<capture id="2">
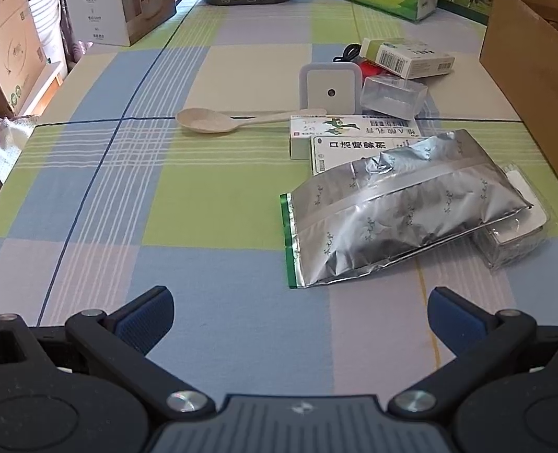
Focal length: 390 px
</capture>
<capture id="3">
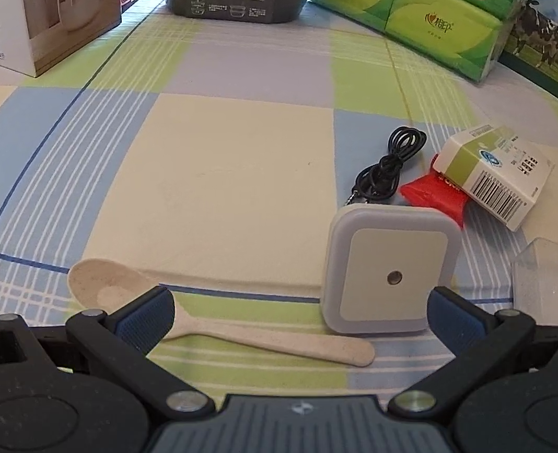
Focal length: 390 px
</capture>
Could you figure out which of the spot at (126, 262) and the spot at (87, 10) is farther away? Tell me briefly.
Farther: the spot at (87, 10)
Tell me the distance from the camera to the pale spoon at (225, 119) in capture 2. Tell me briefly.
0.392 meters or so.
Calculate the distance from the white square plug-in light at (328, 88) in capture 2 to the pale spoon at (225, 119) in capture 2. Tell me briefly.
Straight line: 0.111 meters.
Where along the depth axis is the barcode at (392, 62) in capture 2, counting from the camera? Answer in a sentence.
The camera is 0.394 meters from the barcode at (392, 62) in capture 2.
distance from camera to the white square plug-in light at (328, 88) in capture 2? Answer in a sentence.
It's 0.371 meters away.
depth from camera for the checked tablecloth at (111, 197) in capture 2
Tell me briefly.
0.333 meters or so.
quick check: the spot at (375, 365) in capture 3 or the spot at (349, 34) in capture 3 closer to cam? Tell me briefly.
The spot at (375, 365) in capture 3.
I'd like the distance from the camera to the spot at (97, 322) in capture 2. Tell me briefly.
About 0.093 meters from the camera.
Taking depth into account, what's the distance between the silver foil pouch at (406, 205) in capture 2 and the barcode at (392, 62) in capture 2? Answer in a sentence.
That's roughly 0.218 meters.
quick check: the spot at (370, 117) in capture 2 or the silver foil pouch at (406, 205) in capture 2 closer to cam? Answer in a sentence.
It's the silver foil pouch at (406, 205) in capture 2.
